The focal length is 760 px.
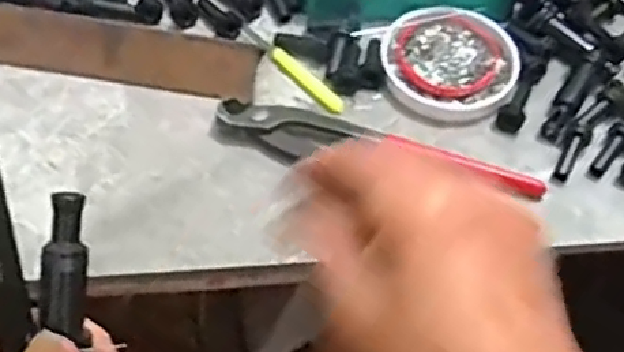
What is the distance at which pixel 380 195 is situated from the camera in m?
0.254

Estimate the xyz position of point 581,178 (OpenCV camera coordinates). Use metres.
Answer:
(0.169, 0.001, 0.468)

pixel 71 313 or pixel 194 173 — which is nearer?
pixel 71 313

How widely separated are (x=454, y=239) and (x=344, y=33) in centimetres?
30.2

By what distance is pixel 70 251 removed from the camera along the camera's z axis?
0.315 metres

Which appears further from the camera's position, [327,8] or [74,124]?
[327,8]

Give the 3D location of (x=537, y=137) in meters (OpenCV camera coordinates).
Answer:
(0.146, -0.025, 0.485)

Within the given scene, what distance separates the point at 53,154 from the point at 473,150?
0.261 meters

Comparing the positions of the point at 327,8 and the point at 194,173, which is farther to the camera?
the point at 327,8

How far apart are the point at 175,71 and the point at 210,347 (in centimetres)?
67.2

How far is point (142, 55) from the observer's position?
49.8 centimetres

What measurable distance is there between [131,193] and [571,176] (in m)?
0.268

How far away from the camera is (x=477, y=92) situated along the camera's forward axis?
49.4 cm

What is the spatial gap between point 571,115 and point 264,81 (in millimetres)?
201

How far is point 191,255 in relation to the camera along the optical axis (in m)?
0.428

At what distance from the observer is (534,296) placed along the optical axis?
252mm

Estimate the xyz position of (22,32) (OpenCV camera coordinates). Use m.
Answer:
(-0.182, -0.091, 0.493)

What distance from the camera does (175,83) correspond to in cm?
50.1

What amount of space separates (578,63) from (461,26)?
0.084 metres

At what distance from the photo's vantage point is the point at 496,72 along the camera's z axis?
0.507 m

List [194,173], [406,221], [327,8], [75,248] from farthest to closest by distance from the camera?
[327,8], [194,173], [75,248], [406,221]

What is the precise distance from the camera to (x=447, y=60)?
512 mm

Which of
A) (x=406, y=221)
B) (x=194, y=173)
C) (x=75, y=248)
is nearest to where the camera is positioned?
(x=406, y=221)
